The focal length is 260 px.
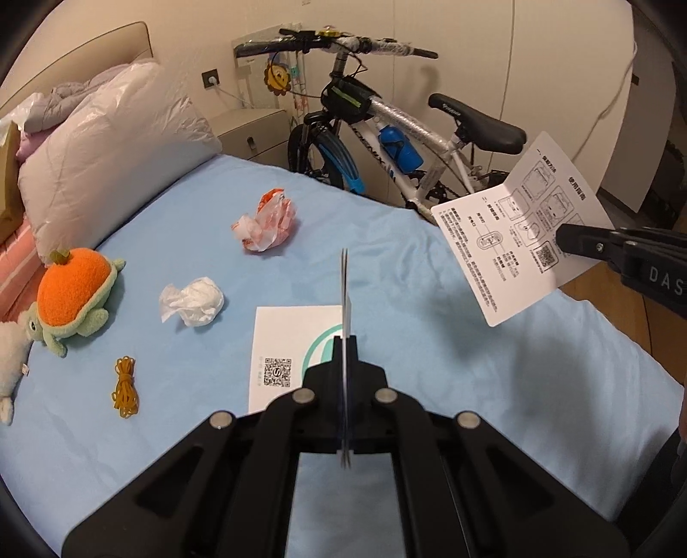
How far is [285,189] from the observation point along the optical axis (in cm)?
43.9

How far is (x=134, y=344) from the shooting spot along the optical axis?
24.5 cm

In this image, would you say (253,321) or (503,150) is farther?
(503,150)

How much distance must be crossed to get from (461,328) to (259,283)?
0.759 ft

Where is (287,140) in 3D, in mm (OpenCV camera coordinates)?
(-257, -623, 1053)

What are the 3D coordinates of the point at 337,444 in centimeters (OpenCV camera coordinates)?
(-0.2, 5.0, 6.8)

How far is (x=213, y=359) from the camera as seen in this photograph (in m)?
0.238

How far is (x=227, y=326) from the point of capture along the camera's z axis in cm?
26.4

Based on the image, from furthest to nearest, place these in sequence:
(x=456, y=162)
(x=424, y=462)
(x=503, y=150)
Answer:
(x=456, y=162) → (x=503, y=150) → (x=424, y=462)

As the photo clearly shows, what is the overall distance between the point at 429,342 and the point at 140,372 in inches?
12.76

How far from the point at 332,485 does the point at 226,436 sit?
0.532ft

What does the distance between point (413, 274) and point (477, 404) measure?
16.1 cm

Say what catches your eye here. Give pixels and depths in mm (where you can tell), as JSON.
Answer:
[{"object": "orange turtle plush", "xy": [73, 292]}, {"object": "QR code", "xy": [278, 372], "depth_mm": 153}, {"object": "large pillow", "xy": [112, 185]}, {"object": "crumpled white tissue", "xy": [193, 301], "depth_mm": 250}, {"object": "red-and-white plastic bag", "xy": [269, 225], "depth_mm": 308}]

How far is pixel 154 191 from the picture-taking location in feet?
1.485

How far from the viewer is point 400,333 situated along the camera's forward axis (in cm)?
25.2

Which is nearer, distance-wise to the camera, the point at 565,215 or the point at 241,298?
the point at 565,215

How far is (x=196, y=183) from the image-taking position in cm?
49.0

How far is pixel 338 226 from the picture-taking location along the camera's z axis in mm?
361
